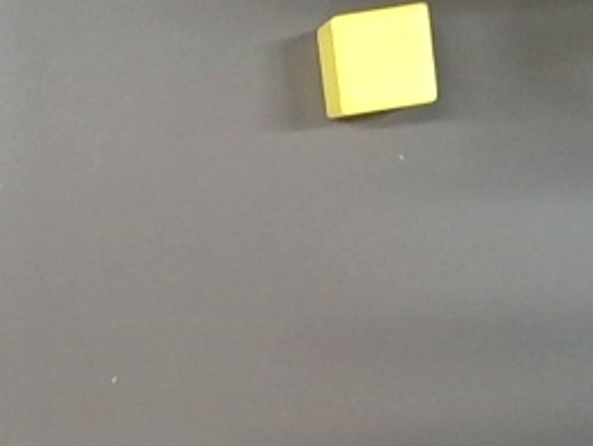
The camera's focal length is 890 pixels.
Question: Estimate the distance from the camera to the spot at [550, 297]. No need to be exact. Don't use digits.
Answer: five hundred fifty-two millimetres

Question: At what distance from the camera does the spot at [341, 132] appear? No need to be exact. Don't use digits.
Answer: five hundred twenty-seven millimetres

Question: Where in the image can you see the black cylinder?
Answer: not in the image

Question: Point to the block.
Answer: [378, 63]

